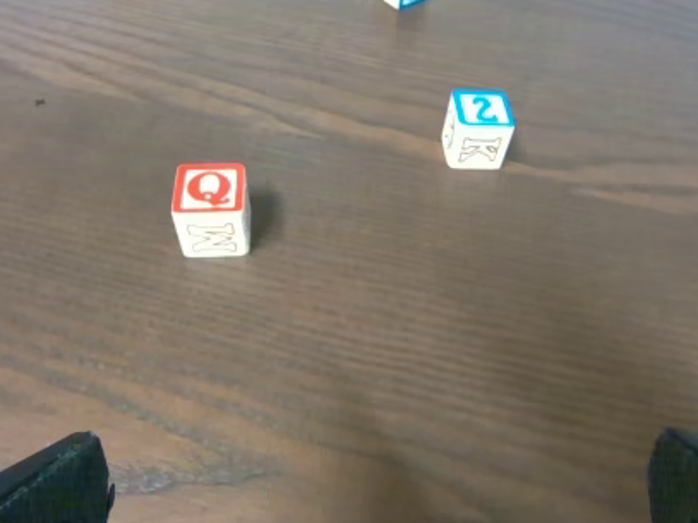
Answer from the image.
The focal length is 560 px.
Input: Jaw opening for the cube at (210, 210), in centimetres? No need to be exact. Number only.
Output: 3
